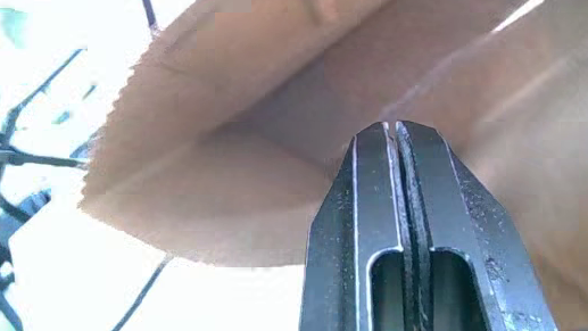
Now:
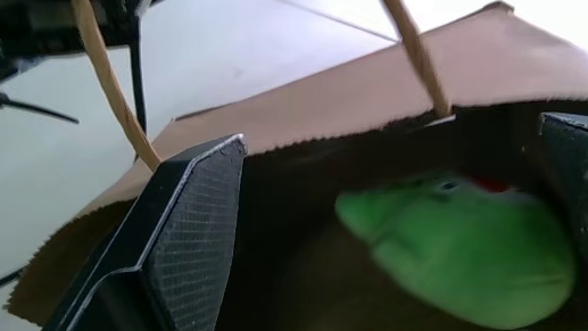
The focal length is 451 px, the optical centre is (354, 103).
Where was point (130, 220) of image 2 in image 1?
on the gripper
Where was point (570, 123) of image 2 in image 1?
on the gripper
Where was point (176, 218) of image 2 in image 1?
on the gripper
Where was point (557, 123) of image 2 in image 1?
on the gripper
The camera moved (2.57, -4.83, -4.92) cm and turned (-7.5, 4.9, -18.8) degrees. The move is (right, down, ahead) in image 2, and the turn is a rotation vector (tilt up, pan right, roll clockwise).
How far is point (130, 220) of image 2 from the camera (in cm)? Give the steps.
Match in image 1: it moves with the camera, so can't triangulate
Estimated depth ≈ 6.8 cm
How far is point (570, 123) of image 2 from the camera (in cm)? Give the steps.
Match in image 1: it moves with the camera, so can't triangulate
Estimated depth ≈ 9.1 cm
